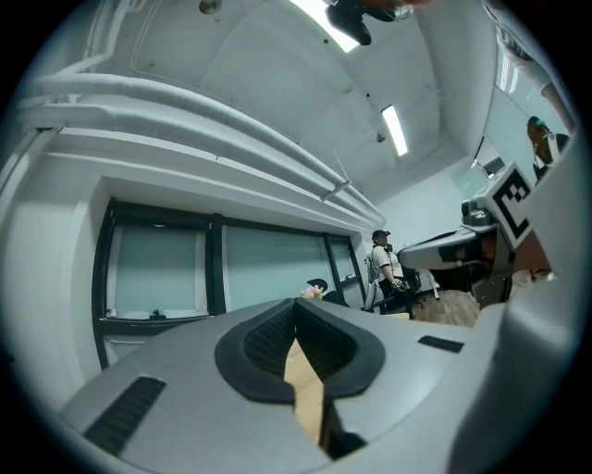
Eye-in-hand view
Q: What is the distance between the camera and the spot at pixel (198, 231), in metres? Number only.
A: 1.1
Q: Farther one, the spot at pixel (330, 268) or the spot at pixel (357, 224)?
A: spot at pixel (357, 224)
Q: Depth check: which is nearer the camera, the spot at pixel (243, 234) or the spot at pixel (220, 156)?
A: spot at pixel (220, 156)
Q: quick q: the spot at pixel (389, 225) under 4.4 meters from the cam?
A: Yes.
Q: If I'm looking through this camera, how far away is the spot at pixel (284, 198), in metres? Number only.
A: 1.5
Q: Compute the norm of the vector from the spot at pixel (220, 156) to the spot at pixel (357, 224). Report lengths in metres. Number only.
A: 2.8
